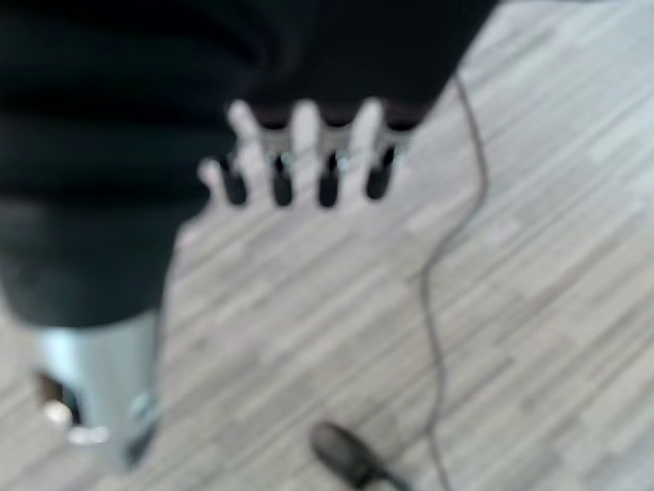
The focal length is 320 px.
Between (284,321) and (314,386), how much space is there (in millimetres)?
128

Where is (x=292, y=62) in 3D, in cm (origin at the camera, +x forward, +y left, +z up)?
(8.2, 0.9, 4.5)

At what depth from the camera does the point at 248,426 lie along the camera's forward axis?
543mm

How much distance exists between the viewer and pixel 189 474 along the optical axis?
51.9cm

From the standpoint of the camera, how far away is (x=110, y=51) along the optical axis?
8.7 cm

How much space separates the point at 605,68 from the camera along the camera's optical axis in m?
0.760

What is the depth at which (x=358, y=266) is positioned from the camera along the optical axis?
63.8 centimetres

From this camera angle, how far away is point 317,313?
60.8 cm

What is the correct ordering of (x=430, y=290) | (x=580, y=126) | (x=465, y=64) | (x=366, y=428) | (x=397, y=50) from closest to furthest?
(x=397, y=50) < (x=366, y=428) < (x=430, y=290) < (x=580, y=126) < (x=465, y=64)

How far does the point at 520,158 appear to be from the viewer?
2.280 ft

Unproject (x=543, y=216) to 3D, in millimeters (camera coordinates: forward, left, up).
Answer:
(645, -412, 54)

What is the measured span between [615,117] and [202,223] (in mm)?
901

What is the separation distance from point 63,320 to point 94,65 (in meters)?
0.104

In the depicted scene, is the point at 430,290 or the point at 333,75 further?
the point at 430,290

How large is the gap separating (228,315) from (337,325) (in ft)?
0.703

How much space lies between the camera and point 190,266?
672mm

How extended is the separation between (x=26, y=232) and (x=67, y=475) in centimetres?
69.8

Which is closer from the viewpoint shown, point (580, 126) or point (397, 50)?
point (397, 50)

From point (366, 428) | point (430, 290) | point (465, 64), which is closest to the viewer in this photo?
point (366, 428)

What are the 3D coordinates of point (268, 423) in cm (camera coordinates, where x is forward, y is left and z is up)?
(54.2, 10.0, -30.6)

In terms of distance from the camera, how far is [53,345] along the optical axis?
0.138 m

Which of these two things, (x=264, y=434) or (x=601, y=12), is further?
(x=601, y=12)
